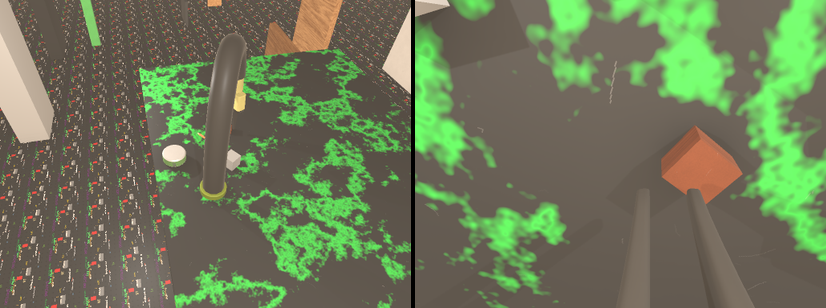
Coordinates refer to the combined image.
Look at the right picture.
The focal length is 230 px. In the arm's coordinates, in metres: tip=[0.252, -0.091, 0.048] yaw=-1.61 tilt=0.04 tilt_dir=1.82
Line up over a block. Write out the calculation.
Block: pixel (699, 165)
Spot straight below the gripper: (666, 163)
Gap right in the picture ≈ 0.017 m
Gap up in the picture ≈ 0.011 m
Picture right, in the arm's axes = (cos(yaw), sin(yaw)) = (cos(-1.61), sin(-1.61)) = (-0.039, -0.999)
Picture up, in the arm's axes = (-sin(yaw), cos(yaw)) = (0.999, -0.039)
Move = gap right × picture right + gap up × picture up = 0.017 × (-0.039, -0.999) + 0.011 × (0.999, -0.039) = (0.010, -0.017) m
New position = tip + move = (0.252, -0.091) + (0.010, -0.017) = (0.262, -0.108) m
Length of the move = √(0.010² + (-0.017)²) = 0.01972 m
Lined up before the move (within 0.02 m)? 0.01972 < 0.02, so yes
